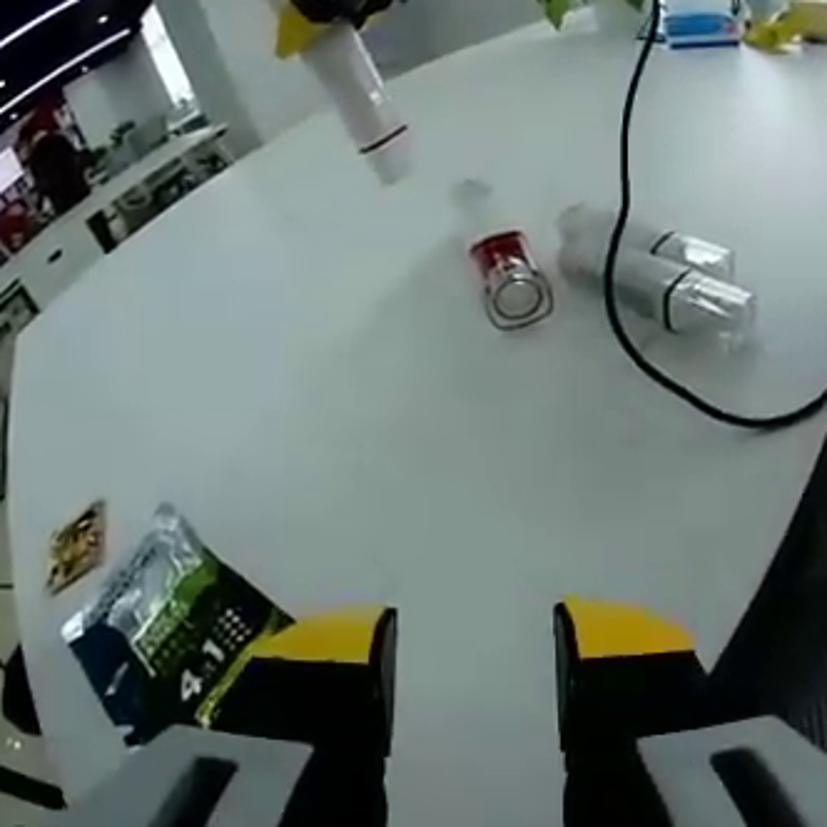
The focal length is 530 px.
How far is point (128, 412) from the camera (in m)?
0.38
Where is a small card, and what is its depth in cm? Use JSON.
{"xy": [78, 541], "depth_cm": 28.2}
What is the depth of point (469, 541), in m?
0.21
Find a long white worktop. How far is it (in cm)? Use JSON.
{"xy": [347, 409], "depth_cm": 30.0}
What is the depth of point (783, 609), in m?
0.15
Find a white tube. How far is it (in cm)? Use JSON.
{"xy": [364, 110], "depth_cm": 33.4}
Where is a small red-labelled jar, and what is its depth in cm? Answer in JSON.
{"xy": [511, 277], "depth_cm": 29.6}
